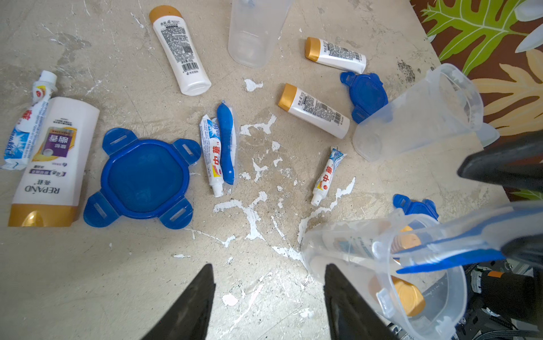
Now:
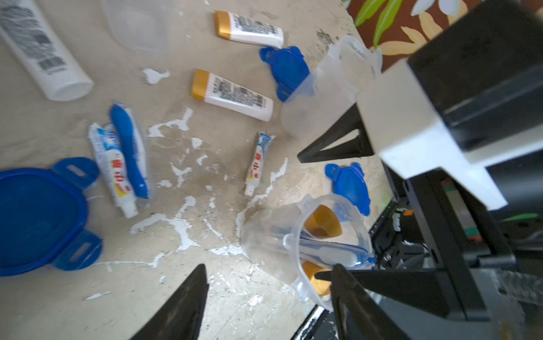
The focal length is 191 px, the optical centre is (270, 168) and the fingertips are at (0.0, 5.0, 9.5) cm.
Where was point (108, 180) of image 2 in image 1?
[207, 161]
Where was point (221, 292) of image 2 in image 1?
[276, 292]
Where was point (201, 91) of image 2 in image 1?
[288, 102]
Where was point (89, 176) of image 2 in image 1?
[194, 155]
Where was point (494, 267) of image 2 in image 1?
out of view
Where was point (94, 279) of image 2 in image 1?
[182, 241]
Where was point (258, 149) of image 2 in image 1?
[329, 162]
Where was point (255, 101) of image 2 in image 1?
[333, 117]
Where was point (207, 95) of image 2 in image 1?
[292, 106]
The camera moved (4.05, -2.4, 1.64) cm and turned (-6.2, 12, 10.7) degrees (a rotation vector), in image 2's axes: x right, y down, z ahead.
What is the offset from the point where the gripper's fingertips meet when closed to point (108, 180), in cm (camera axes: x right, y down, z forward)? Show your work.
In image 1: (207, 161)
Lens distortion: small
Corrected for the turn = (207, 161) rotated by (6.2, -12, -10.7) degrees = (156, 156)
Parallax in x = 156 − 108 = 48 px
Pixels from centre = 156 − 270 = -114 px
Depth = (focal length × move right − pixels from centre × move ahead) ÷ parallax = (191 × 4.05 − (-114) × 1.64) ÷ 48 = (773.55 − (-186.96)) ÷ 48 = 960.51 ÷ 48 = 20.0 cm
Right of the camera = (x − centre x) × depth ÷ focal length = (108 − 270) × 20.0 ÷ 191 = -17.0 cm
Down from the camera = (y − centre y) × depth ÷ focal length = (180 − 168) × 20.0 ÷ 191 = 1.3 cm
From the fingertips = (right, down, depth) − fingertips = (-17.0, 1.3, 20.0) − (0.0, 5.0, 9.5) = (-17.0, -3.7, 10.5) cm
Between the fingers? no
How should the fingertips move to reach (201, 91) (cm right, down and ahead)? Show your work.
In image 1: (288, 102)
Lens distortion: small
Corrected for the turn = (288, 102) rotated by (6.2, -12, -10.7) degrees = (233, 79)
Parallax in x = 233 − 201 = 32 px
Pixels from centre = 233 − 270 = -37 px
Depth = (focal length × move right − pixels from centre × move ahead) ÷ parallax = (191 × 4.05 − (-37) × 1.64) ÷ 32 = (773.55 − (-60.68)) ÷ 32 = 834.23 ÷ 32 = 26.1 cm
Right of the camera ≈ -9.4 cm
Down from the camera ≈ -9.8 cm
From the fingertips = (right, down, depth) − fingertips = (-9.4, -9.8, 26.1) − (0.0, 5.0, 9.5) = (-9.4, -14.8, 16.6) cm
Between the fingers? no
